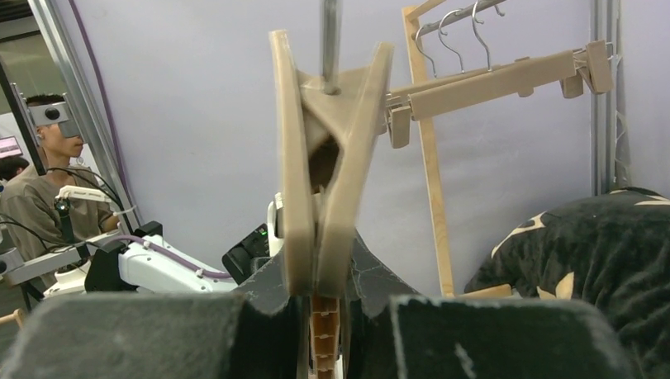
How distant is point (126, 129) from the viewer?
72.1 centimetres

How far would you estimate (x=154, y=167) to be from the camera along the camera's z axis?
29.27 inches

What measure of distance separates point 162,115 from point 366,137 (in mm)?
739

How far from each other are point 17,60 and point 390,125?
213.97 inches

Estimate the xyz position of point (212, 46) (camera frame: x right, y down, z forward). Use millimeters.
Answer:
(-237, -277, 685)

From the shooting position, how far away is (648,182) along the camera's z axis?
724 mm

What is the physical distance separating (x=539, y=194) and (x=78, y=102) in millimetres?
981

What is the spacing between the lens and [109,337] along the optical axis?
3.2 centimetres

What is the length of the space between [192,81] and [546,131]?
745mm

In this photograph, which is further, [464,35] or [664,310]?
[464,35]

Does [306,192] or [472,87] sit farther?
[472,87]

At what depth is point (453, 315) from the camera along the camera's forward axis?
33 millimetres

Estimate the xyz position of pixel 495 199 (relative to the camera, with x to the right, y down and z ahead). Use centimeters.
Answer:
(35.8, 2.2, 80.1)

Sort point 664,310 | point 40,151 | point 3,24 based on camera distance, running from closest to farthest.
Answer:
point 664,310 → point 40,151 → point 3,24

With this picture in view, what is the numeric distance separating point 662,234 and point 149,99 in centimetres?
89.9

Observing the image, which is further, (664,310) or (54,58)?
(54,58)

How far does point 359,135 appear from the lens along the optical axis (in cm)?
8.4

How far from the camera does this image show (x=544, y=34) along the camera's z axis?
71.0 centimetres

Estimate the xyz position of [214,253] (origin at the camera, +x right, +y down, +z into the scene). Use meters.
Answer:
(-0.273, 0.146, 0.803)

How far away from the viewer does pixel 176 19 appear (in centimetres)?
66.9

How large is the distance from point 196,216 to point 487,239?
66.0 centimetres

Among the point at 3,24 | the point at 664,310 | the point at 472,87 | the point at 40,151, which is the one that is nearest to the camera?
the point at 472,87

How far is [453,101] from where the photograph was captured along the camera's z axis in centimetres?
38.1
